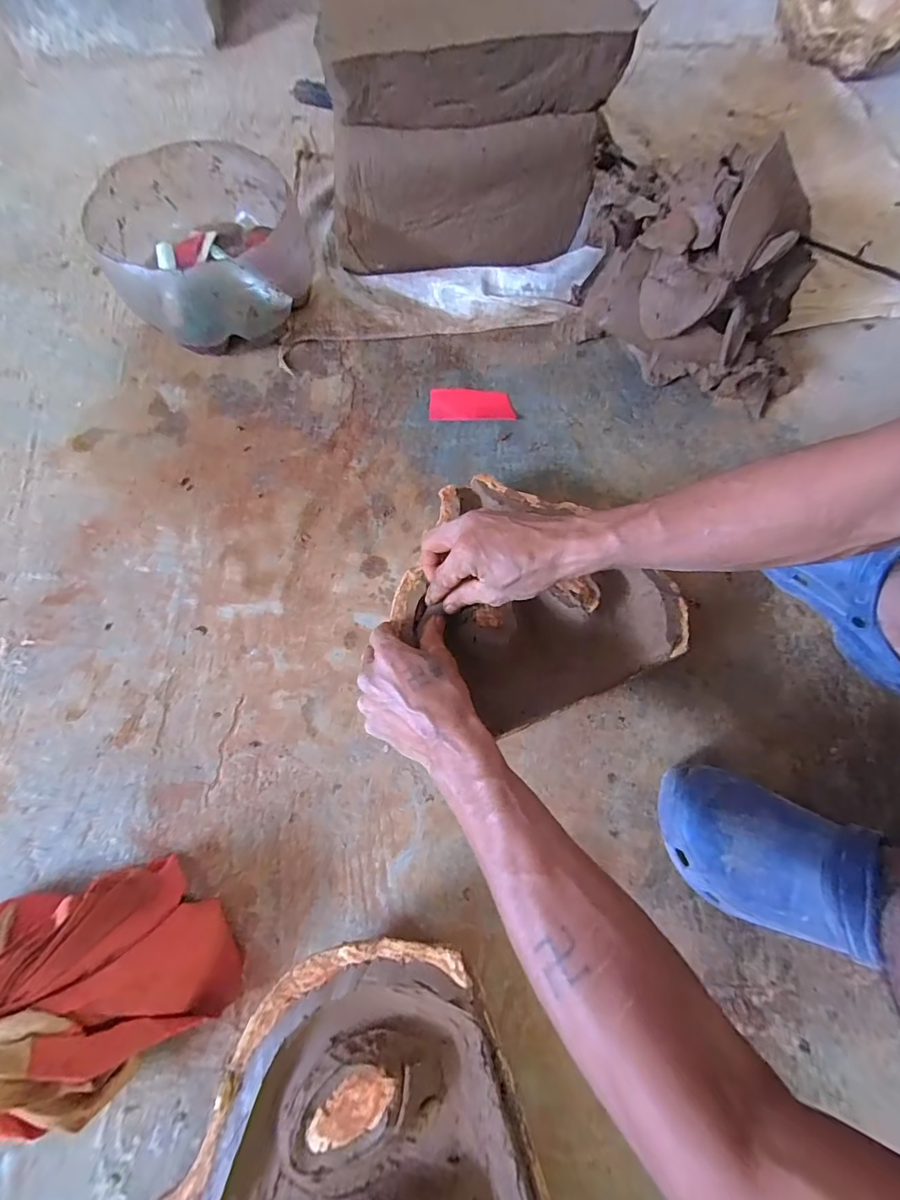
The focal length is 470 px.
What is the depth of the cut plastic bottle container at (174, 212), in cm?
62.2
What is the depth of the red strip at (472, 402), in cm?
62.0
